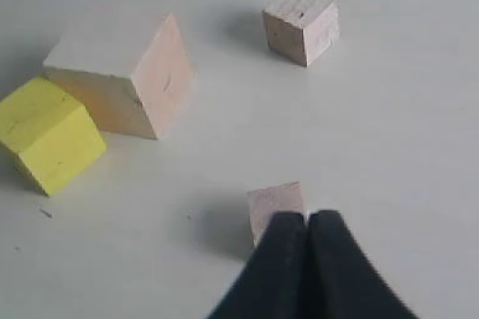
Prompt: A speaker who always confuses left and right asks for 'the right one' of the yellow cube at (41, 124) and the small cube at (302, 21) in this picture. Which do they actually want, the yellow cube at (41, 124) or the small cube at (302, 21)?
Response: The yellow cube.

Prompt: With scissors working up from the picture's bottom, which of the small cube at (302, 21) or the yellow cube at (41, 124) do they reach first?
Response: The yellow cube.

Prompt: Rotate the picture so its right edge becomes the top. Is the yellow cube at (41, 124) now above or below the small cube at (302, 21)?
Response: Below.

